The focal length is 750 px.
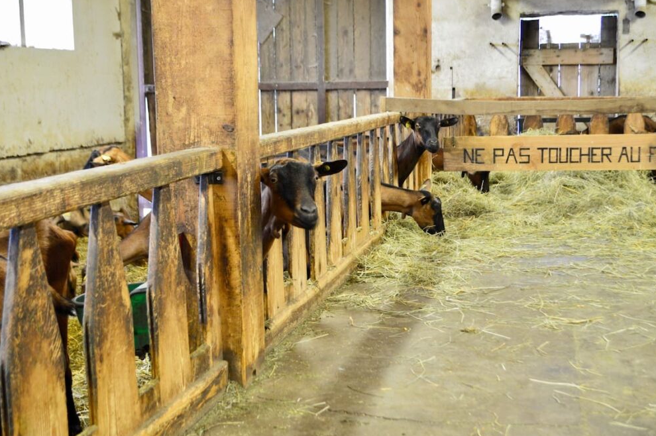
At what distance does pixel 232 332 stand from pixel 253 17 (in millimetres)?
1433

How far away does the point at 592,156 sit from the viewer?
6.82 m

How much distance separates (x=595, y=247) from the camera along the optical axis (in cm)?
635

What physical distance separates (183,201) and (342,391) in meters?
1.13

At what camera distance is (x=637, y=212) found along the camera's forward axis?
24.3ft

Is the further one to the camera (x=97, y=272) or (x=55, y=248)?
(x=55, y=248)

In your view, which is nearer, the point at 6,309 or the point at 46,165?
the point at 6,309

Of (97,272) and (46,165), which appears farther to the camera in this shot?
(46,165)

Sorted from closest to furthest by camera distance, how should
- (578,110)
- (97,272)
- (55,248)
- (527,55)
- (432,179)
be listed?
(97,272), (55,248), (578,110), (432,179), (527,55)

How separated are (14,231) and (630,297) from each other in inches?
159

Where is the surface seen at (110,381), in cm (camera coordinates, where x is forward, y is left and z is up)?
(251, 72, -55)

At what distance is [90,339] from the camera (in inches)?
94.4

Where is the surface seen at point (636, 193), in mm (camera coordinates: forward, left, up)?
(8348, -3416, 275)

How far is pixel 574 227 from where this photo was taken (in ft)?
23.5

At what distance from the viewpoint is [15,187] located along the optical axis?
2.08 m

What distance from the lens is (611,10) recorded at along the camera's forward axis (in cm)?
1279

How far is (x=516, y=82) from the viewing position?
13404 millimetres

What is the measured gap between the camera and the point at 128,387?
2.60 metres

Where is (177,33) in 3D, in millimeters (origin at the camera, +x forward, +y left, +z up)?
(3266, 652, 801)

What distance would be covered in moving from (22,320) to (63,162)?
20.1 ft

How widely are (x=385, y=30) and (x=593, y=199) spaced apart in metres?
4.94

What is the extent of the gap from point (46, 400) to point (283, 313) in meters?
2.06

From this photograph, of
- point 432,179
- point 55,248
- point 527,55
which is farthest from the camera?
point 527,55
